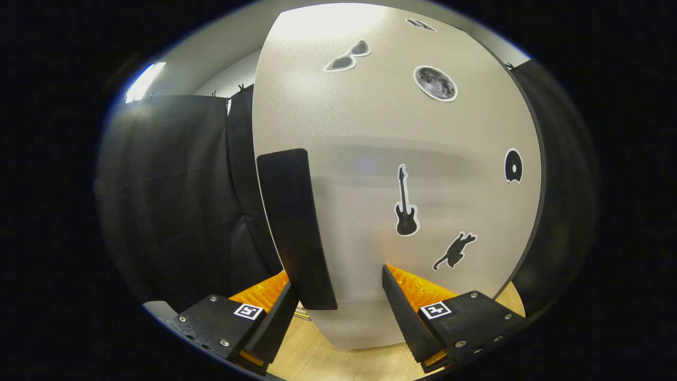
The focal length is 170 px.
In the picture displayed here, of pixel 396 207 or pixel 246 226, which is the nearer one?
pixel 396 207

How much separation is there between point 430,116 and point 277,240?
14.8cm

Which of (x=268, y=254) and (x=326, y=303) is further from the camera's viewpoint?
(x=268, y=254)

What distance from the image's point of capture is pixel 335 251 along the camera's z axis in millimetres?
134

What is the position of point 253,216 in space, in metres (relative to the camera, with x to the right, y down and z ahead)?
(-0.484, 0.115, 0.841)

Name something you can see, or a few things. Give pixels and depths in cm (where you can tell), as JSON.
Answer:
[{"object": "guitar sticker", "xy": [405, 204], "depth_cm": 12.3}, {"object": "pale shoe cabinet door", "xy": [371, 159]}, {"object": "wooden floor", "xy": [339, 360]}, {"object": "dark handle", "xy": [296, 227]}]

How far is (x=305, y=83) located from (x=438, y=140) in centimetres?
11.2

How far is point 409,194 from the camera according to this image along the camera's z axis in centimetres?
12.1

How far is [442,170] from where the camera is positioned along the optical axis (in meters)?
0.115

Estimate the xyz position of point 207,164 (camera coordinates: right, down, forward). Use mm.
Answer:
(-721, -199, 700)

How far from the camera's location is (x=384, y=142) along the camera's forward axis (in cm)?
11.3

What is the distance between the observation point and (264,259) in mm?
873

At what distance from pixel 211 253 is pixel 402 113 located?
3.312ft

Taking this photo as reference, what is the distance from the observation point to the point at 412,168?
0.116 metres

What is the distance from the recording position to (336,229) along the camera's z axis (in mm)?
130

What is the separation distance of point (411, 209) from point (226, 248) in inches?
38.45

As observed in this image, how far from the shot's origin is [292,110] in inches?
4.30

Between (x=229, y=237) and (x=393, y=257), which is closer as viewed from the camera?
(x=393, y=257)
